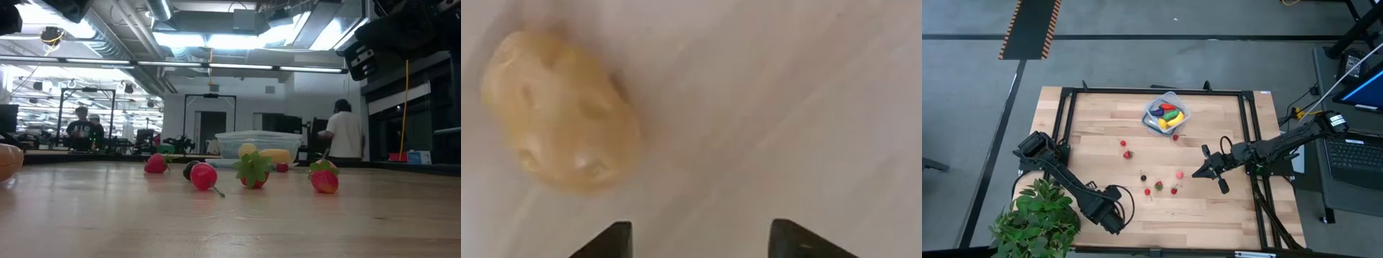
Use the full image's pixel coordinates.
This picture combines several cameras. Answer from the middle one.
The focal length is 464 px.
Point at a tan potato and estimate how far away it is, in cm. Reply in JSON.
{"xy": [559, 113], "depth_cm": 13.9}
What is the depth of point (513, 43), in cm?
14.2
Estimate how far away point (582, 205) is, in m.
0.182
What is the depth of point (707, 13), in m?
0.151
